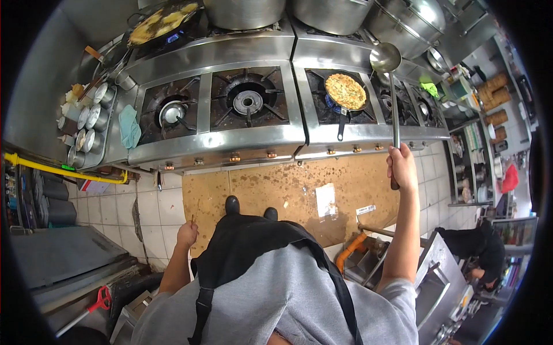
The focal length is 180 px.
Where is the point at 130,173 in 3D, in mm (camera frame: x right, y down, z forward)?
(-1273, 20, 1203)

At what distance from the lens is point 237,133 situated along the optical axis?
0.64 metres

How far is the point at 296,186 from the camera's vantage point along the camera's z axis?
1356 mm

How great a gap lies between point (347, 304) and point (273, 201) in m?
1.17

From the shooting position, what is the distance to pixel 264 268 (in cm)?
24.9

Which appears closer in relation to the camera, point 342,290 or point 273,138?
point 342,290

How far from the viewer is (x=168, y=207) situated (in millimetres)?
1274

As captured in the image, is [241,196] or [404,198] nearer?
[404,198]

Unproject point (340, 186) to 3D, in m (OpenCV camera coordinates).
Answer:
(0.551, 0.125, 1.378)

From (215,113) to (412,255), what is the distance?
30.10 inches

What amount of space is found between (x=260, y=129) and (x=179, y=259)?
523 mm

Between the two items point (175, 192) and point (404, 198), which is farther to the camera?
point (175, 192)

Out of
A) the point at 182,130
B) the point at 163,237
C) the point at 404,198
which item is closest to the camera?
the point at 404,198

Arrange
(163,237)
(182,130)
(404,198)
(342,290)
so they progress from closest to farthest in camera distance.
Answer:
(342,290) < (404,198) < (182,130) < (163,237)

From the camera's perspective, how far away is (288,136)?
2.128 feet

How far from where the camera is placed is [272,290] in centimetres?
20.6

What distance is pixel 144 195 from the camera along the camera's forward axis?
126.0cm

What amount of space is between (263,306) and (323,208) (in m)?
1.25

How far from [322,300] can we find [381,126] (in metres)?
0.76

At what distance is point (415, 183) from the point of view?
0.30 metres

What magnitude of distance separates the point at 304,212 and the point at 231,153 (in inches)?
31.55

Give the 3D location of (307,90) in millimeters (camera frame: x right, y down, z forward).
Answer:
(144, -342, 685)

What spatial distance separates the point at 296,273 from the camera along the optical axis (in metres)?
0.24
